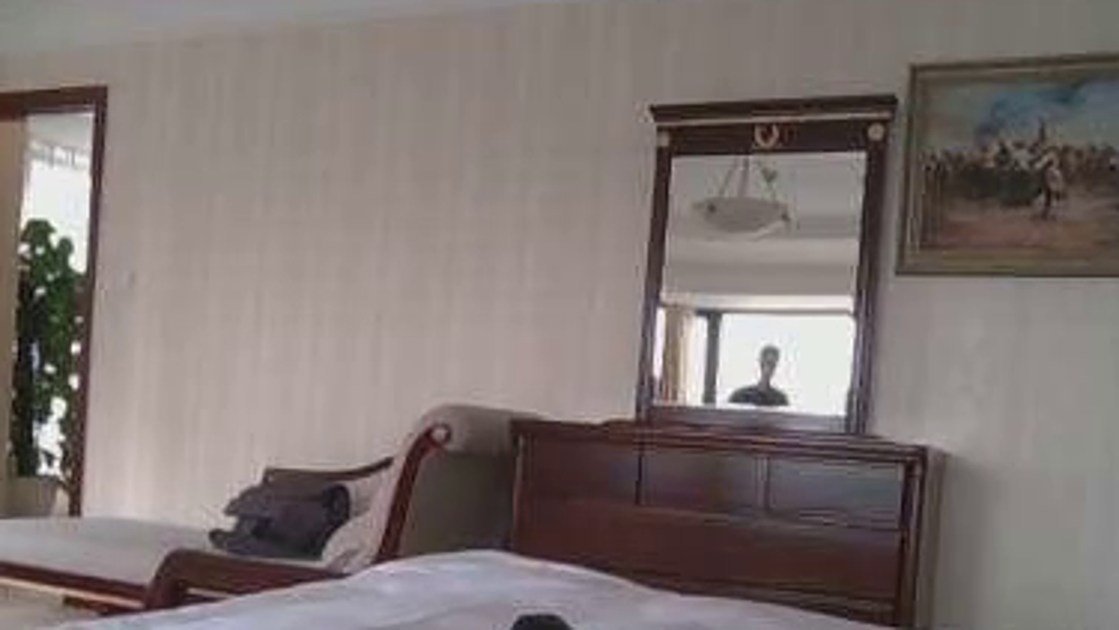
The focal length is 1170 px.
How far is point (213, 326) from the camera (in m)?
4.434
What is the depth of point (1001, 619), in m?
3.317
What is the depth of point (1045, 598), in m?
3.272
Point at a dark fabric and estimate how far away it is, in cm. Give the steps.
Pixel: (284, 518)
Edge pixels: (234, 519), (347, 519)
Size in the image = 347 - 234 = 113 px
Real size ≈ 36.0 cm
Depth = focal length × real size / size in the image = 1170 × 36.0 / 113 = 372.7 cm
